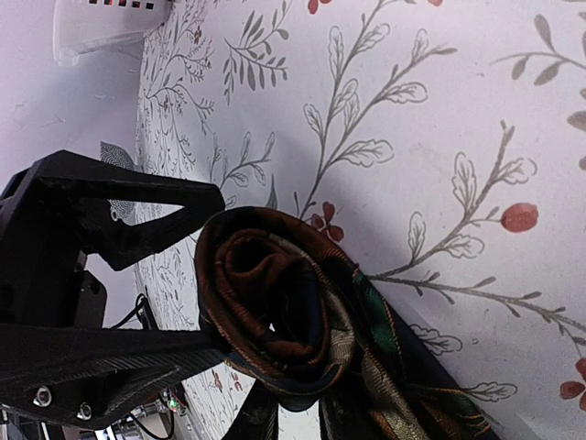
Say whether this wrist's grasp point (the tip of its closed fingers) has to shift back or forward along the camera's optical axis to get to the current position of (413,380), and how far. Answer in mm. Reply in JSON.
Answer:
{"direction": "back", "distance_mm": 26}

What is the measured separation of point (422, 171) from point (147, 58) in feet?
1.29

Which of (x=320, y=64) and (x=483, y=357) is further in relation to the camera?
(x=320, y=64)

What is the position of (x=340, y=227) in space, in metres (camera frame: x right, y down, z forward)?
(0.014, 0.003, 0.092)

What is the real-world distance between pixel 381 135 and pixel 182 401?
415 mm

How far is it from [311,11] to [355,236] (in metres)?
0.08

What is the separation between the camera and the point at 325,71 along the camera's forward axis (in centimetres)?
8.9

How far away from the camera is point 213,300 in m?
0.08

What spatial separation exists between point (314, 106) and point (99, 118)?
1.581 ft

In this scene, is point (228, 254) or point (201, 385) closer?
point (228, 254)

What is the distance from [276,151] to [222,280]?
0.183 ft

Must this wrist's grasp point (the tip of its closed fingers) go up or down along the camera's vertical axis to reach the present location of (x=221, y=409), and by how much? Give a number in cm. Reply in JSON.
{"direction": "down", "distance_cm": 10.8}

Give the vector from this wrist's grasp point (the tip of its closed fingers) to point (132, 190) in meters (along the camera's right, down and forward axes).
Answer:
(-0.063, -0.063, 0.015)

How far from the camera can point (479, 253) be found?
5.8cm

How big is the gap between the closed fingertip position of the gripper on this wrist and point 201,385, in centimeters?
21.7

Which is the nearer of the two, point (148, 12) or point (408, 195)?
point (408, 195)

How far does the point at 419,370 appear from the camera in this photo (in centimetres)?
6.7

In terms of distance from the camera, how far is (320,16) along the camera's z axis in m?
0.09

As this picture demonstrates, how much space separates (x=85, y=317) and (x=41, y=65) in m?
0.46

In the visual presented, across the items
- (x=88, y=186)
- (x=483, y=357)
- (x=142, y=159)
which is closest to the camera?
(x=483, y=357)

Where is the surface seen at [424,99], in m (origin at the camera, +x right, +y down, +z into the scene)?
(0.030, -0.027, 0.064)

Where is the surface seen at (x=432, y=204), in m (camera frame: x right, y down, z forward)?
(0.031, -0.003, 0.066)

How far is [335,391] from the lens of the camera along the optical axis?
0.231 feet

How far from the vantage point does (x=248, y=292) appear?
0.08m

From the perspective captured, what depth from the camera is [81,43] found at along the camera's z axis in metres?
0.20

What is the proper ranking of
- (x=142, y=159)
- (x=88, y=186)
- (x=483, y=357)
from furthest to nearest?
(x=142, y=159) > (x=88, y=186) > (x=483, y=357)

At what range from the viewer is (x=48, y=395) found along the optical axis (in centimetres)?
7.1
